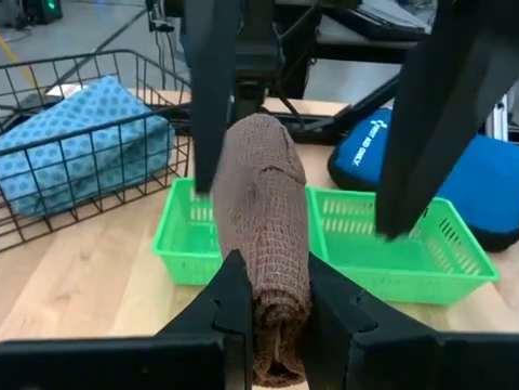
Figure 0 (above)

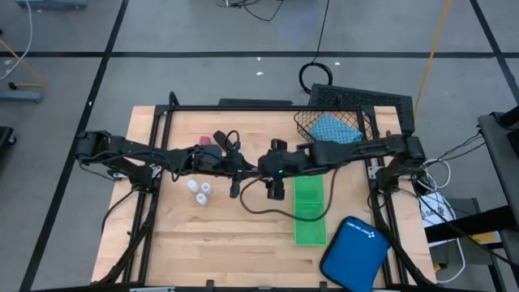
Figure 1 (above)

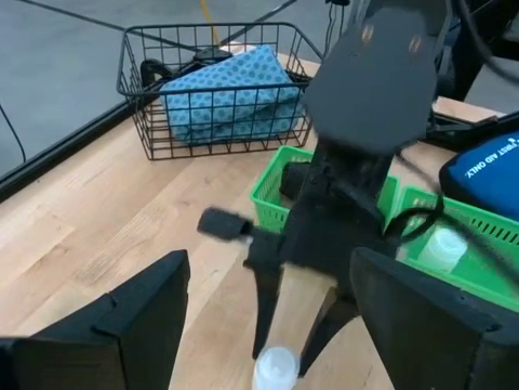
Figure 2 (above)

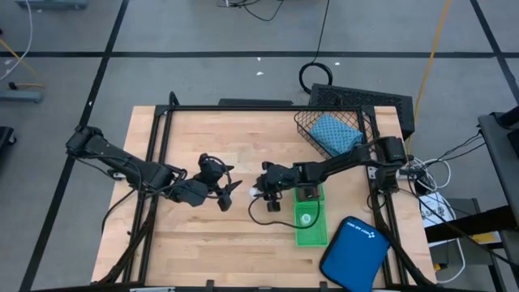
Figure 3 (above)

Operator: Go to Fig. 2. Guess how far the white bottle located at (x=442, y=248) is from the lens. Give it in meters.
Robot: 0.360 meters, roughly.
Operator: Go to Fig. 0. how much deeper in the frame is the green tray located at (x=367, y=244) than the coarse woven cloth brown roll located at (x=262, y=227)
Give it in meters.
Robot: 0.310 meters.
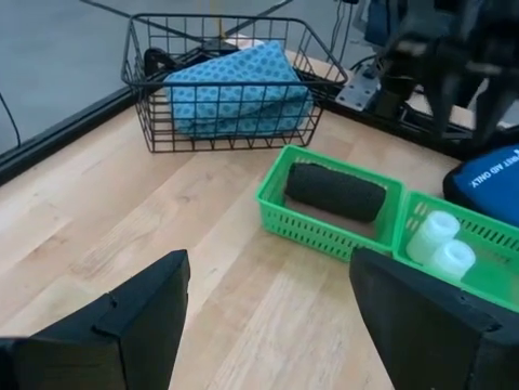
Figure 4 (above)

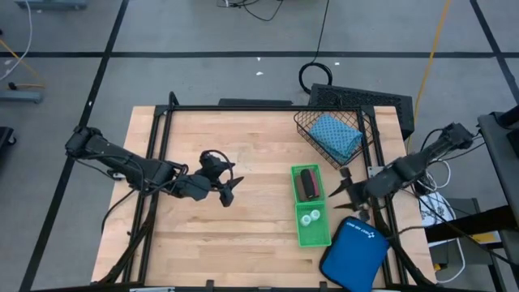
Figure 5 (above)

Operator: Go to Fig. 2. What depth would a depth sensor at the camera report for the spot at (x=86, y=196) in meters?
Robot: I'd estimate 0.453 meters.
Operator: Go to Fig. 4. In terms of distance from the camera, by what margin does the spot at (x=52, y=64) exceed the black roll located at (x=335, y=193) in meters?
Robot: Close to 1.990 meters.
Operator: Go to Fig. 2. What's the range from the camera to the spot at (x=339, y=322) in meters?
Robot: Close to 0.258 meters.
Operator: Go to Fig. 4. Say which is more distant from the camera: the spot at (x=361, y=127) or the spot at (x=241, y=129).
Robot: That would be the spot at (x=361, y=127).
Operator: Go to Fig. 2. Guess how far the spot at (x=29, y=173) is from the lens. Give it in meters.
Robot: Its depth is about 0.459 meters.
